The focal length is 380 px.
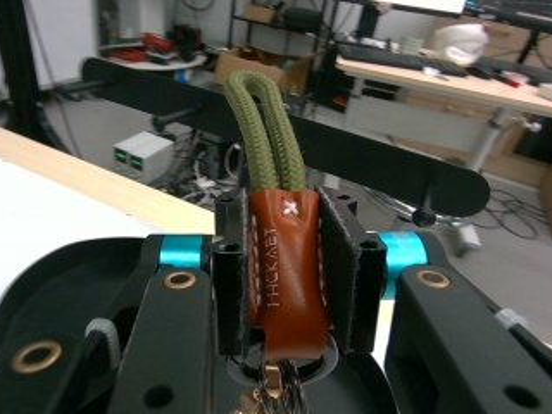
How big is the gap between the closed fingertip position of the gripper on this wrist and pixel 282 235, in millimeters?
27

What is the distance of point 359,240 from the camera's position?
7.5cm

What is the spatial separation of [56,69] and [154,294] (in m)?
2.53

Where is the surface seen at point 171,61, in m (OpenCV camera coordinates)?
(-0.788, -1.098, 2.756)

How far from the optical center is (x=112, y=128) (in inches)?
79.87

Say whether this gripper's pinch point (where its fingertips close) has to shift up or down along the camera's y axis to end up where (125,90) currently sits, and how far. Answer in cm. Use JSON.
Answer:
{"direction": "up", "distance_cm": 8.0}

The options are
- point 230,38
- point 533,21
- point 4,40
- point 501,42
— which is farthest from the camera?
point 230,38

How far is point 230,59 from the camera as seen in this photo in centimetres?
247.6

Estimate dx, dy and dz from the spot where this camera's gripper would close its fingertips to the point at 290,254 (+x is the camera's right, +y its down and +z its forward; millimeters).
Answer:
(4, 4, -26)

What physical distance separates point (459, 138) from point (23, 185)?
174.7cm

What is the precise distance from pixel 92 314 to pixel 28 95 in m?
1.25

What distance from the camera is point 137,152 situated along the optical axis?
1.57 metres

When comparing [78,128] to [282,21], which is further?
[282,21]

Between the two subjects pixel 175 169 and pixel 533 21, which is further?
pixel 175 169

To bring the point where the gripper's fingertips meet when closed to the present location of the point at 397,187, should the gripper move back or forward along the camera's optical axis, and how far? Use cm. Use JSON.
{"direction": "forward", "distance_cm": 7.9}

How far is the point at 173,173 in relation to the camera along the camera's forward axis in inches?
68.26

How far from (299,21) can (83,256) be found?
2.84 metres

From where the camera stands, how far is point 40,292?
29.7cm

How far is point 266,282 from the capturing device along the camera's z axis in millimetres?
85

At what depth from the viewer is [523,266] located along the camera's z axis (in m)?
1.62

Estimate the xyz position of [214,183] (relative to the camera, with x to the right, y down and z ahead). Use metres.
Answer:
(-0.291, -0.110, 1.750)

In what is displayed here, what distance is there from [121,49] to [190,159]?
1404mm

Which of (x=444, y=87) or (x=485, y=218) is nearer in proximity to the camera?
(x=444, y=87)

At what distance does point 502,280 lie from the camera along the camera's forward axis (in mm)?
1524

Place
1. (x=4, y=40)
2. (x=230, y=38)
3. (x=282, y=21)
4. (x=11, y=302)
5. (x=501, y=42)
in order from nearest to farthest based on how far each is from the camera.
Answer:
(x=11, y=302) < (x=4, y=40) < (x=501, y=42) < (x=282, y=21) < (x=230, y=38)

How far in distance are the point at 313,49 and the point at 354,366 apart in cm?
283.3

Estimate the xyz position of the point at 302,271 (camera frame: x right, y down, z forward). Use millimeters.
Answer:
(6, 15, 86)
